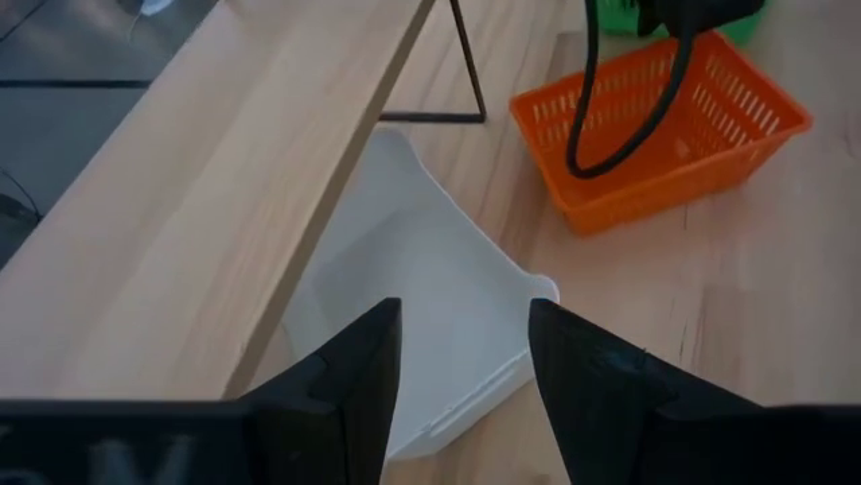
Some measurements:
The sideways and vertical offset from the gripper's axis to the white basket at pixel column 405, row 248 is 3 centimeters left and 7 centimeters down.
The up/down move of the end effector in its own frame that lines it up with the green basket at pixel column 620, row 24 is 11 centimeters up.
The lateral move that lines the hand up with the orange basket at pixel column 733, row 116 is 20 centimeters right.
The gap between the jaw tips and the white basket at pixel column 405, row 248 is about 25 centimeters.
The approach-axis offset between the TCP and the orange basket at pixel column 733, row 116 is 22 centimeters.
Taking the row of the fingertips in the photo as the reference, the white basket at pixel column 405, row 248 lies above it.
